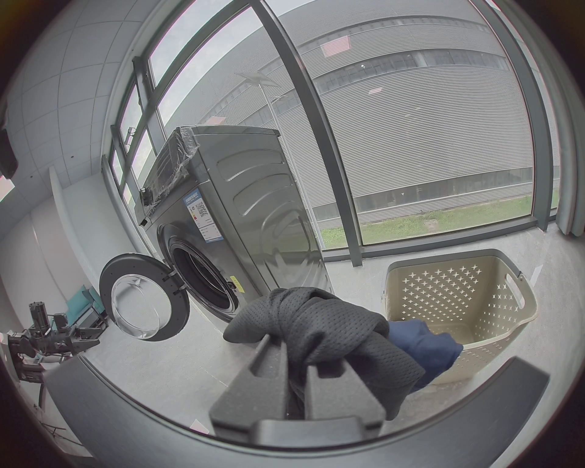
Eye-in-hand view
**Point x=416, y=174 — depth? [cm]**
72.1 centimetres

**If I'm looking through this camera, how far away is point x=344, y=162? [cm]**
85.3 centimetres

**Estimate depth: point x=426, y=286. [cm]**
38.4 centimetres

**How far away does point x=207, y=219 sit from the point where this was shot? [cm]**
28.8 centimetres

**What is the distance between point x=163, y=313 and point x=416, y=174, measured point to point? [cm]**
144.7 centimetres

**Is point x=178, y=214 nearer than 60 centimetres to the camera or not? (Y/N)**
Y

